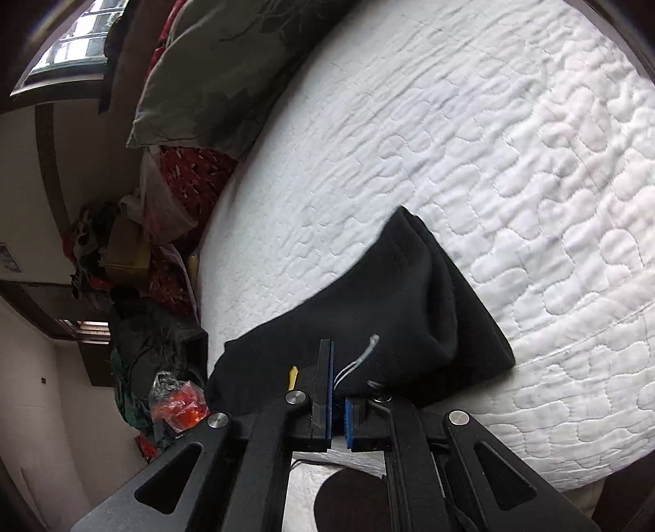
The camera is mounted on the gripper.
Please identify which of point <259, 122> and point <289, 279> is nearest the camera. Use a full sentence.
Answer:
Comparing point <259, 122> and point <289, 279>, the smaller distance from the camera belongs to point <289, 279>.
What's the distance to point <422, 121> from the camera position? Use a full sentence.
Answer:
The scene depth at point <422, 121> is 5.3 in.
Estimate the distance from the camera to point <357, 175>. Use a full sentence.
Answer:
Point <357, 175> lies at roughly 7.1 in from the camera.
